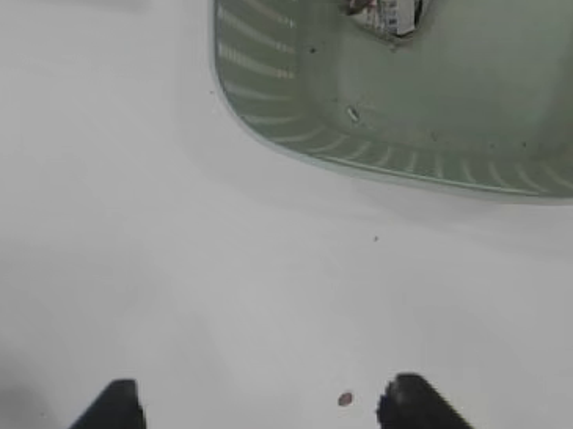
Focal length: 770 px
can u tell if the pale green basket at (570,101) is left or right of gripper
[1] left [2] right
2
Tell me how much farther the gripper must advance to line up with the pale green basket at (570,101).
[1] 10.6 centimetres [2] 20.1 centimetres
2
